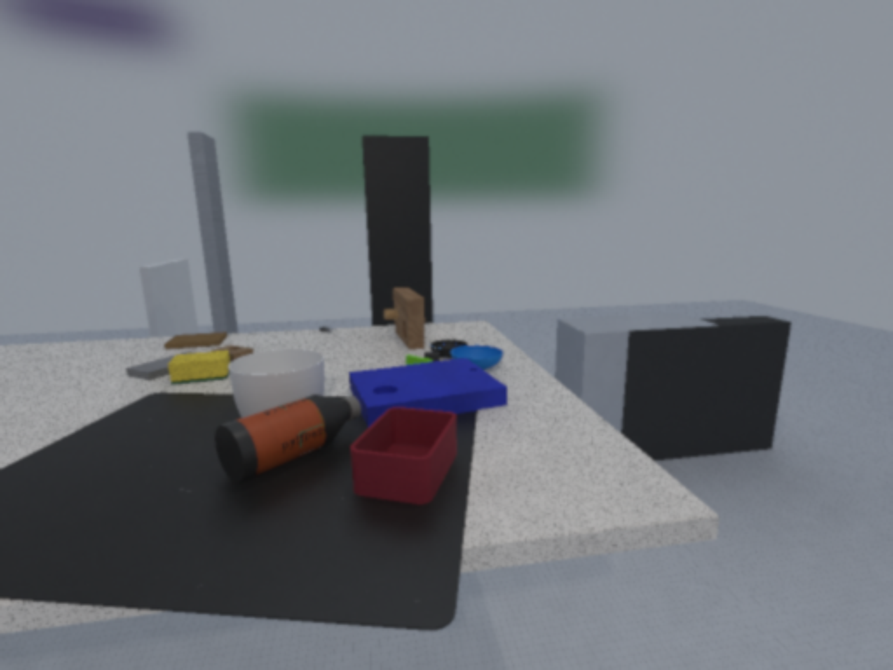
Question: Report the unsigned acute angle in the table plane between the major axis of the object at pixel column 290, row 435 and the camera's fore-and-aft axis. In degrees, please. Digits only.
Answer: 41

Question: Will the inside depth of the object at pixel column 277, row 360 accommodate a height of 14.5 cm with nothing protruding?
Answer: no

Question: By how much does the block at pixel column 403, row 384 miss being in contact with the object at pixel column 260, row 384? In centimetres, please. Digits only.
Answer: 4.4

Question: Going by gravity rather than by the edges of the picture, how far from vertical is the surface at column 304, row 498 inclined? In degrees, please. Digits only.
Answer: 90

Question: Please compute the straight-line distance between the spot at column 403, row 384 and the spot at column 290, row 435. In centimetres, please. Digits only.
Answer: 21.8

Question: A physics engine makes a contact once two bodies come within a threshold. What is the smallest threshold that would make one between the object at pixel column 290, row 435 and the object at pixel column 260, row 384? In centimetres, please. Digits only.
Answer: 4.1

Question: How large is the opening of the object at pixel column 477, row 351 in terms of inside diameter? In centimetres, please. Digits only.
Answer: 9.2

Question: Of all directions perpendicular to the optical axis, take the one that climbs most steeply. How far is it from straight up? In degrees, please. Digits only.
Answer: 14

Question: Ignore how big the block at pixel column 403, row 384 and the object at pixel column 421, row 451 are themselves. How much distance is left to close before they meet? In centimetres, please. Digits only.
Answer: 6.0

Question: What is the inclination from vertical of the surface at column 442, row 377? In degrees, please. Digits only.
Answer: 90

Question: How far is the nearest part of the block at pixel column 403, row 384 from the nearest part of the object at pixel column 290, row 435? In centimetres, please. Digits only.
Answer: 1.4

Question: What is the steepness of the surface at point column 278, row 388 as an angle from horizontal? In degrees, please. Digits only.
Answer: 88

